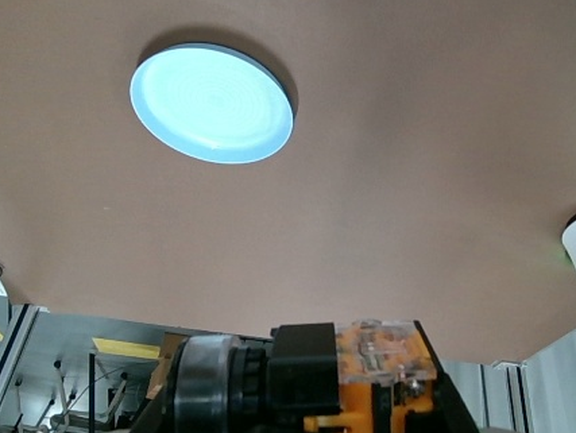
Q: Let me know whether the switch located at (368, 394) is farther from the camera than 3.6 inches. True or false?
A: True.
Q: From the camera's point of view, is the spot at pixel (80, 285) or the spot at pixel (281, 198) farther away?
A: The spot at pixel (80, 285).
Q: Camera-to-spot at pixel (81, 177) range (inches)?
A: About 30.8 inches.
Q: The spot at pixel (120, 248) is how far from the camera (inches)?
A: About 37.7 inches.
